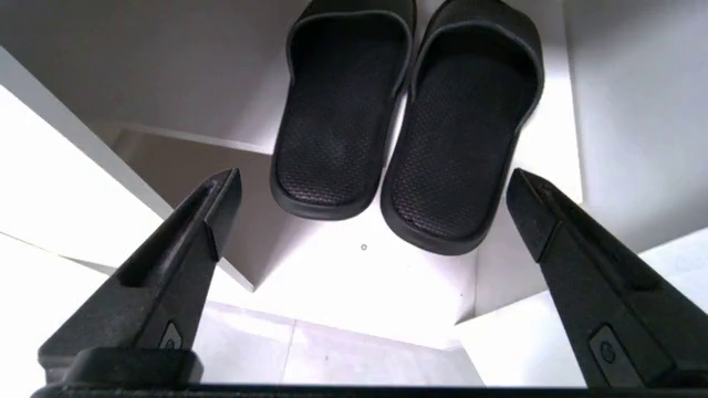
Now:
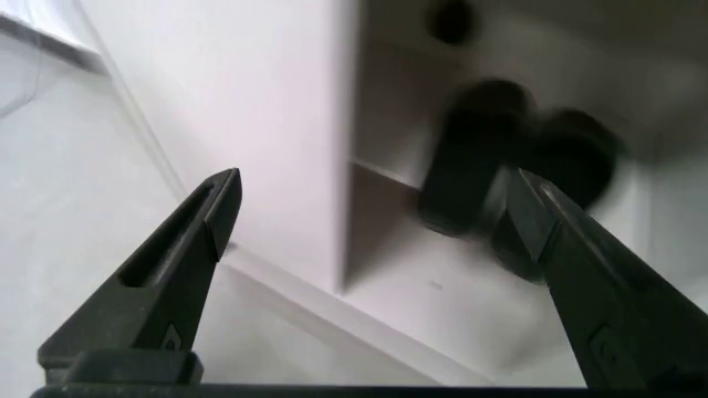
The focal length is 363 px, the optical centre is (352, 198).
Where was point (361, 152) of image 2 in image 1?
[188, 125]
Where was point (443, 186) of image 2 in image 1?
[304, 151]
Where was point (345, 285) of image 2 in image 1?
[251, 288]
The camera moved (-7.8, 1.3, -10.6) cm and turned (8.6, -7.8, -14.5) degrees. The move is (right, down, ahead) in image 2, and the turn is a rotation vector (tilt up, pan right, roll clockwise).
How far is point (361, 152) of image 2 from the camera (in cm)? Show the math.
In image 1: (188, 125)
Lens distortion: small
With the camera's turn undone = (188, 125) rotated by (-8.6, 7.8, 14.5) degrees = (262, 152)
Parallax in x = 262 - 361 = -99 px
Pixels from centre = 262 - 352 = -90 px
Depth = (focal length * move right - pixels from centre * move ahead) / parallax = (363 * (-7.8) - (-90) * (-10.6)) / (-99) = (-2831.4 - 954) / (-99) = -3785.4 / (-99) = 38.2 cm
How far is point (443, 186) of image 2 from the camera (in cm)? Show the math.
In image 1: (304, 151)
Lens distortion: small
With the camera's turn undone = (304, 151) rotated by (-8.6, 7.8, 14.5) degrees = (360, 201)
Parallax in x = 360 - 443 = -83 px
Pixels from centre = 360 - 352 = 8 px
Depth = (focal length * move right - pixels from centre * move ahead) / parallax = (363 * (-7.8) - 8 * (-10.6)) / (-83) = (-2831.4 - (-84.8)) / (-83) = -2746.6 / (-83) = 33.1 cm
